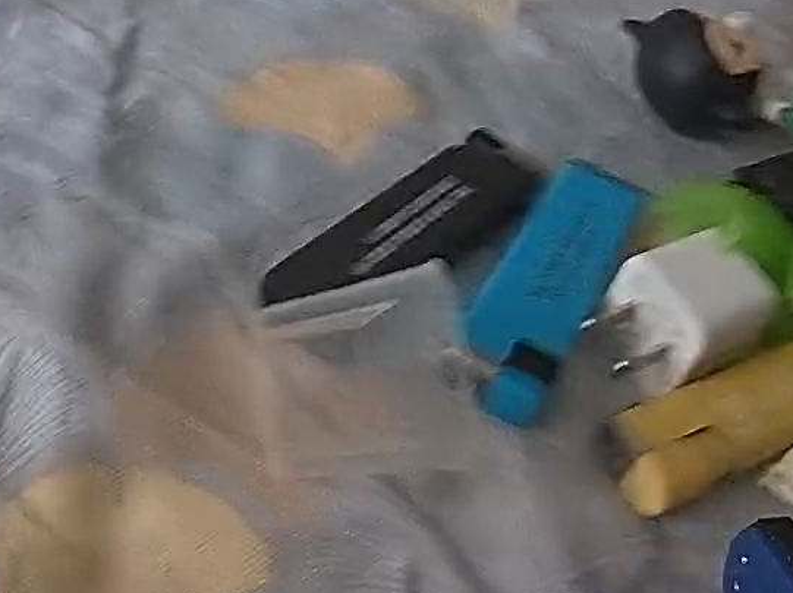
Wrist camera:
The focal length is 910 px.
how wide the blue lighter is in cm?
2.4
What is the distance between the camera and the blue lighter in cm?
19.9
